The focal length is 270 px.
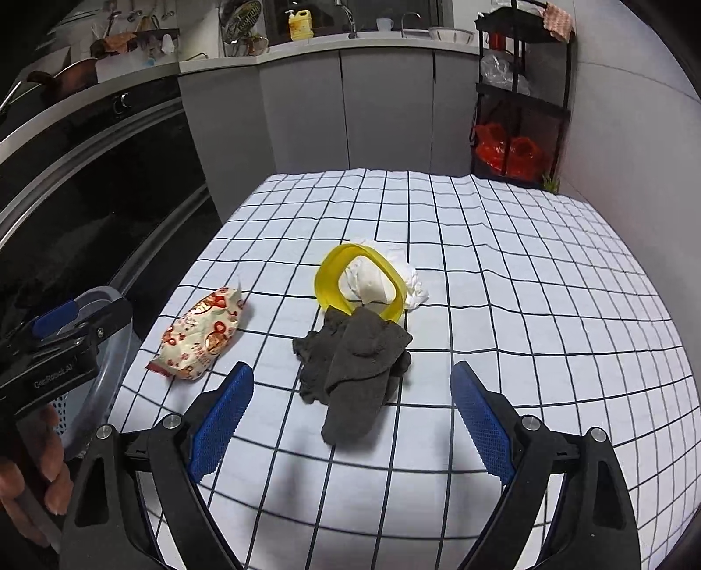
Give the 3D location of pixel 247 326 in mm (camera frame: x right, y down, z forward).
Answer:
(-98, 26, 239)

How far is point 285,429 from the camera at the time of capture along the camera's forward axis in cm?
17.3

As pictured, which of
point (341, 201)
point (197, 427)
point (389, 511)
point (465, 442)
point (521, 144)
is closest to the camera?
point (197, 427)

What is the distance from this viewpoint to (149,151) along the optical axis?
0.439 metres

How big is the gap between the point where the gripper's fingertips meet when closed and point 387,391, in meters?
0.059

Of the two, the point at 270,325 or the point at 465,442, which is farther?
the point at 270,325

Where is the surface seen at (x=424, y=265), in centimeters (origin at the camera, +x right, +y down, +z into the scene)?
(7.6, -3.6, 27.6)

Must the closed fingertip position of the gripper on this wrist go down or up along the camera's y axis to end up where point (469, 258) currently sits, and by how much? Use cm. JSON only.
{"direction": "up", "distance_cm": 8.1}

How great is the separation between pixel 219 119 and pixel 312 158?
507 mm

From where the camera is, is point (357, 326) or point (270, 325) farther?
point (270, 325)

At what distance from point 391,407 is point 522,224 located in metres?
0.323

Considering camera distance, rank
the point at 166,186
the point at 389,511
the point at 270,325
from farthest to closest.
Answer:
the point at 166,186 > the point at 270,325 > the point at 389,511

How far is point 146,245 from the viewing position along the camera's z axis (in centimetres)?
50.4

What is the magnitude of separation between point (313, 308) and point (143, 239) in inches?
21.39

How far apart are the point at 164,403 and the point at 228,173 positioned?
85.7 centimetres

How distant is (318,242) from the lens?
317 mm

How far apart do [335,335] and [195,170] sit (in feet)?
2.437

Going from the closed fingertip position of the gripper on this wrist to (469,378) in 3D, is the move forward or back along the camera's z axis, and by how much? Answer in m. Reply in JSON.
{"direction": "back", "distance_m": 0.035}

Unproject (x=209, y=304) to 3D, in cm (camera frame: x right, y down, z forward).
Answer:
(-12.6, 0.5, 21.5)

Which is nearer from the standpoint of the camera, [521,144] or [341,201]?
[341,201]

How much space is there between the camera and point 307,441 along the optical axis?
0.166 m

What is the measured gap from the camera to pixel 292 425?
174 millimetres

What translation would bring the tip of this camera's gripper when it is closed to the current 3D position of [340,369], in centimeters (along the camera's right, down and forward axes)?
(-0.8, 0.5, 2.7)

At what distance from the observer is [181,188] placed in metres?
0.591

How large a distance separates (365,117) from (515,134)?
60.7 centimetres

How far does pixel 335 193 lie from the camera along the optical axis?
1.316 feet

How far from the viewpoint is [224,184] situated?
78.7cm
